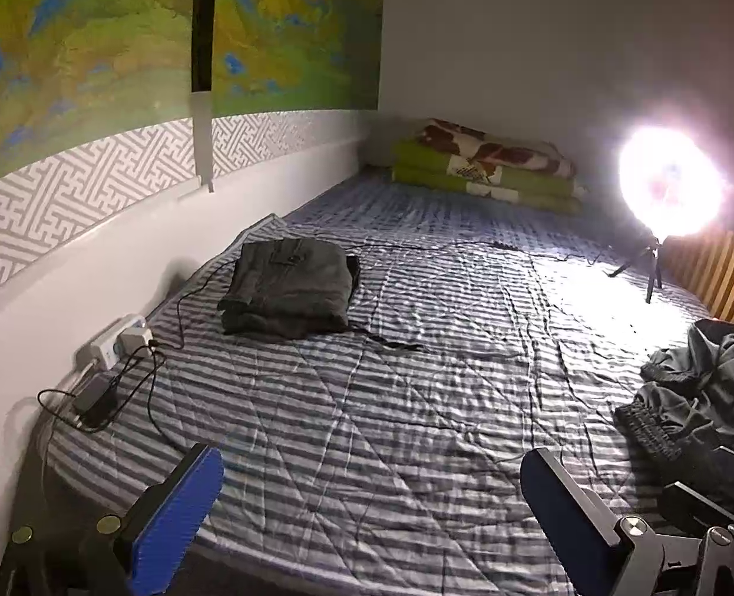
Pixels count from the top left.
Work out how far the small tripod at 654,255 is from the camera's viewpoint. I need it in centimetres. approximately 69.9 cm
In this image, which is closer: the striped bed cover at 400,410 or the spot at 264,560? the spot at 264,560
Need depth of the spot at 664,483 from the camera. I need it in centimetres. approximately 31.1 cm
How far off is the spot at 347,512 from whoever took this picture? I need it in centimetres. approximately 33.5 cm
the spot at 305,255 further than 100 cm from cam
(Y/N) N
